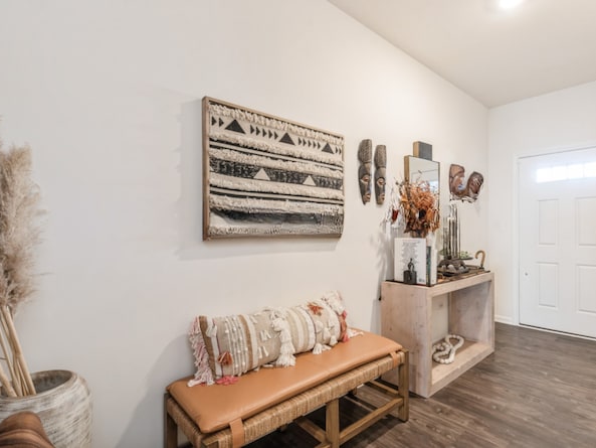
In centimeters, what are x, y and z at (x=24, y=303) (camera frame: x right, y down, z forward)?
(-101, 29, 118)

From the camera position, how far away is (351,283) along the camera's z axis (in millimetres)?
2450

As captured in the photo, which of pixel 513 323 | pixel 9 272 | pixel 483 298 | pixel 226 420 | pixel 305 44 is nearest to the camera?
pixel 9 272

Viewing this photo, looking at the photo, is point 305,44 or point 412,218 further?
point 412,218

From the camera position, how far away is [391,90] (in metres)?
2.81

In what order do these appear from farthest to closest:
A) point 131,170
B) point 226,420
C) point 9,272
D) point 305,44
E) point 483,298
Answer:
1. point 483,298
2. point 305,44
3. point 131,170
4. point 226,420
5. point 9,272

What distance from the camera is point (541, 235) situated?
12.7 ft

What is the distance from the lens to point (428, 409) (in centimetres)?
217

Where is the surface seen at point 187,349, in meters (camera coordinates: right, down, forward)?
(-0.57, 0.64, 1.64)

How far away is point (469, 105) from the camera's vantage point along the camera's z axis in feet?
12.9

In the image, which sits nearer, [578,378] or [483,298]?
[578,378]

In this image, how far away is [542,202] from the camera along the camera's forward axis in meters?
3.88

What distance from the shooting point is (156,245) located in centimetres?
154

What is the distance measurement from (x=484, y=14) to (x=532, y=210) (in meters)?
2.55

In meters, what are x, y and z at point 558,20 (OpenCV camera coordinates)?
(2.03, -1.58, 2.50)

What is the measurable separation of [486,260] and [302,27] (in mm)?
3714

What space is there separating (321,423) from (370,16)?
2899 mm

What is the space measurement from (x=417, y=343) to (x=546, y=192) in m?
2.87

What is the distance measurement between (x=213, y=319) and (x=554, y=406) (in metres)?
2.37

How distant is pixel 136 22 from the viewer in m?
1.49

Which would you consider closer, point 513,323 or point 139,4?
point 139,4

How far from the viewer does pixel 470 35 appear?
270cm

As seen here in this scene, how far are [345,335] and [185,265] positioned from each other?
1085 mm
